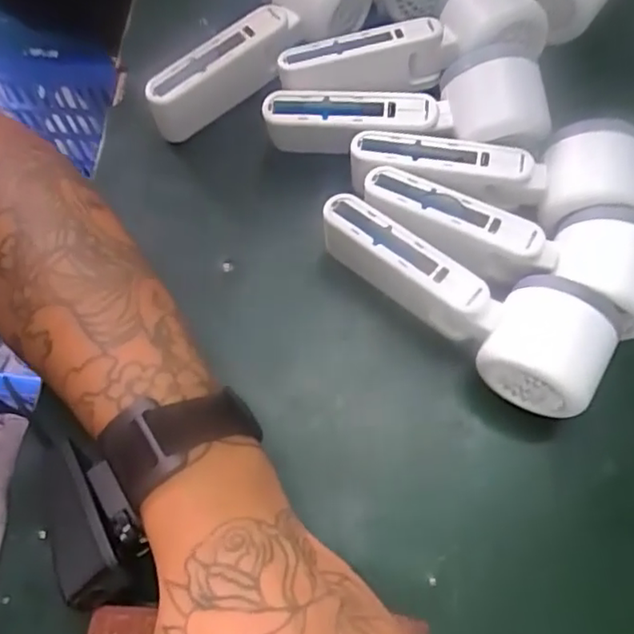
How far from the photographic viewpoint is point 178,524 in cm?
23.7

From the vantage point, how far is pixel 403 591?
0.306m

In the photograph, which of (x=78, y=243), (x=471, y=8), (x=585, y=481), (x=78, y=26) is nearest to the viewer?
(x=78, y=243)

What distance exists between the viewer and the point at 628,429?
336mm

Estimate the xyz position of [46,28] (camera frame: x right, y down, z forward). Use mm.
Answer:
(-347, -370, 796)

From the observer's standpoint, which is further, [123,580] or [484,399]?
[484,399]

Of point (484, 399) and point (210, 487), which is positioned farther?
point (484, 399)

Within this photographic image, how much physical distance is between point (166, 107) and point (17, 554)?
0.847ft

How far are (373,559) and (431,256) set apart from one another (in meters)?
0.157

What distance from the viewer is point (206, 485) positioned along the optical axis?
9.56 inches

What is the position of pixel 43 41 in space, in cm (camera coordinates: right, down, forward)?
(-35.5, -35.8, 80.6)

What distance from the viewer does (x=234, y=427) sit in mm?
267

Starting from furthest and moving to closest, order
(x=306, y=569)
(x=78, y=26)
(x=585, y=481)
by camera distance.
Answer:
(x=78, y=26), (x=585, y=481), (x=306, y=569)

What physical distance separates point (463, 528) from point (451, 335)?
101 mm

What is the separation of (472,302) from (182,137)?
211 mm

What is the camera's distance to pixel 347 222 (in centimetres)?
33.6

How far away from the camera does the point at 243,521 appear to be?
9.39 inches

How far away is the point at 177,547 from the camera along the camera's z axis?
9.22 inches

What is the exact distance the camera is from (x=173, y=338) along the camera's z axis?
282mm

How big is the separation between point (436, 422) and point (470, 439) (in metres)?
0.020

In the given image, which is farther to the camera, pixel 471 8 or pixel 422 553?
pixel 471 8

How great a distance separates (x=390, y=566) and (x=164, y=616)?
12.6cm

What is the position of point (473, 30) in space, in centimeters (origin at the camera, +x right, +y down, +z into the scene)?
(9.5, -17.3, 37.6)
